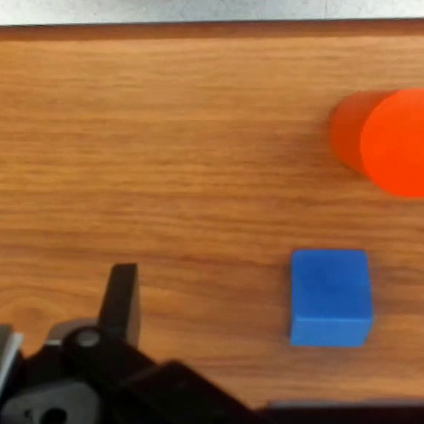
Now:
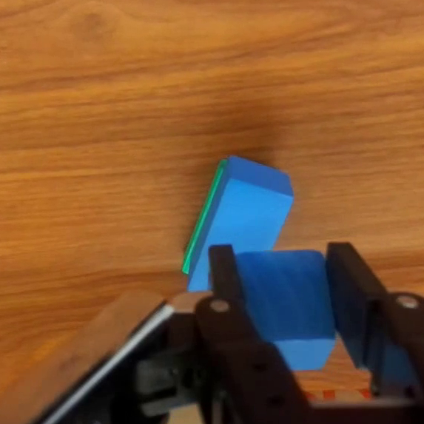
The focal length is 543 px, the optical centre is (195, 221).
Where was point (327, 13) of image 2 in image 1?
[267, 342]
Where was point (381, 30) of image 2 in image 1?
[321, 365]
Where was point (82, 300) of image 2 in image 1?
out of view
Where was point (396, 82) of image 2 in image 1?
hidden
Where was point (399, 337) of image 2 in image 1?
on the gripper
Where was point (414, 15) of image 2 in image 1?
[354, 357]
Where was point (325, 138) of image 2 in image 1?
out of view
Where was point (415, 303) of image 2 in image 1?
on the gripper
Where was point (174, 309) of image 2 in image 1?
on the gripper
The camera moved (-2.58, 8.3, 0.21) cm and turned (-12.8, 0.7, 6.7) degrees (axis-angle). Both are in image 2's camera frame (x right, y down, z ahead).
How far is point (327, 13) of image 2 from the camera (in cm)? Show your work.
In image 1: (267, 342)
Lens distortion: small
Without the rotation = (267, 342) rotated by (12.8, -0.7, -6.7) degrees = (265, 210)
Disparity in y = 210 - 13 = 197 px
Pixels from centre = 210 - 221 = -11 px
Depth = (focal length · move down - pixels from centre · move ahead) / disparity = (543 · 8.3 - (-11) · 0.21) / 197 = (4506.9 - (-2.31)) / 197 = 4509.21 / 197 = 22.9 cm
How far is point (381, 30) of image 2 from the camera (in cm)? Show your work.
In image 1: (321, 365)
Lens distortion: small
Without the rotation = (321, 365) rotated by (12.8, -0.7, -6.7) degrees = (319, 226)
Disparity in y = 226 - 30 = 196 px
Pixels from centre = 226 - 221 = 5 px
Depth = (focal length · move down - pixels from centre · move ahead) / disparity = (543 · 8.3 - 5 · 0.21) / 196 = (4506.9 - 1.05) / 196 = 4505.85 / 196 = 23.0 cm
